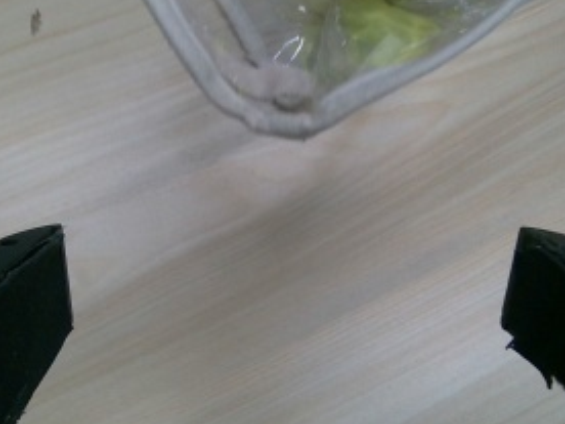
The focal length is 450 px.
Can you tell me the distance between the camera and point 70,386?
0.665ft

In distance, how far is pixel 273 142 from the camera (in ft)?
0.79

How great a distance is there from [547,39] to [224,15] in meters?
0.19

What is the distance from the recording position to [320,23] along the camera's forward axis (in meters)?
0.26

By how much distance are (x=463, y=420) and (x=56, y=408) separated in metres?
0.20

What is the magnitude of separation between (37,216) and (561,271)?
0.728 ft

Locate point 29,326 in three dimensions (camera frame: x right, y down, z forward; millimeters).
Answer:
(-44, 20, 73)

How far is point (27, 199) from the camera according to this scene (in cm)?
21.9

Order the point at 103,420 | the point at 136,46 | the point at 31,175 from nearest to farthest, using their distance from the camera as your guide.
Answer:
the point at 103,420
the point at 31,175
the point at 136,46

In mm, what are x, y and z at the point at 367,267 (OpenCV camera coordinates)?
(43, 28, 232)

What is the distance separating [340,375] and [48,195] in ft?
0.57

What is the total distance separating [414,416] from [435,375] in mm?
22

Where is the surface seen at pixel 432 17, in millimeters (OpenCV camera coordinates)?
(87, -114, 269)

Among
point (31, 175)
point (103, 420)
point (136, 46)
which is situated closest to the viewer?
point (103, 420)

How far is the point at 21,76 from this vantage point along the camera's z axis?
0.764ft

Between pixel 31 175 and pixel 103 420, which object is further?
pixel 31 175

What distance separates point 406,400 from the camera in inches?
8.65

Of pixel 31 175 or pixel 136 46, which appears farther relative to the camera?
pixel 136 46

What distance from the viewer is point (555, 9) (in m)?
0.28

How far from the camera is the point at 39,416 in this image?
0.20 meters

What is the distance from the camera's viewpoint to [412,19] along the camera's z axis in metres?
0.27

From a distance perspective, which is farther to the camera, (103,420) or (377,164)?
(377,164)

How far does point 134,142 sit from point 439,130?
0.17 m
